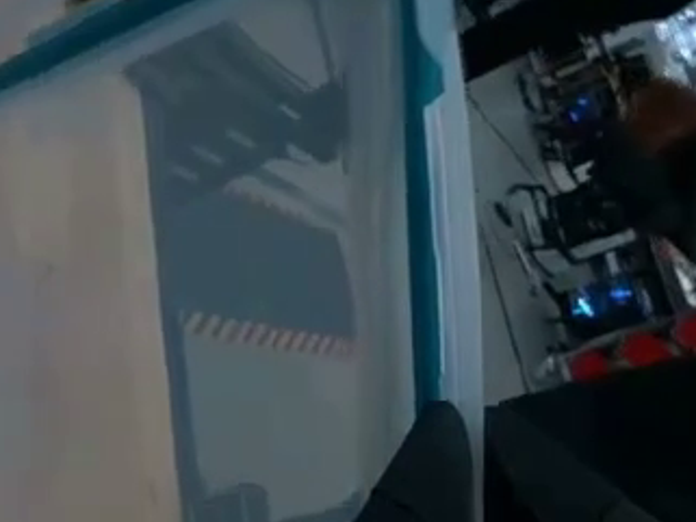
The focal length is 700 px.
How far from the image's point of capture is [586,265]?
4882 millimetres

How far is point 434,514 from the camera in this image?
6.8 centimetres

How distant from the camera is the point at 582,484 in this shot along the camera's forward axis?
0.240 feet

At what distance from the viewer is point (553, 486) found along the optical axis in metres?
0.073

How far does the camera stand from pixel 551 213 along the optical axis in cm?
520.5

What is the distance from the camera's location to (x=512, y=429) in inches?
3.57

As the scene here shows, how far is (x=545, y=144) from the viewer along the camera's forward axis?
538.9cm
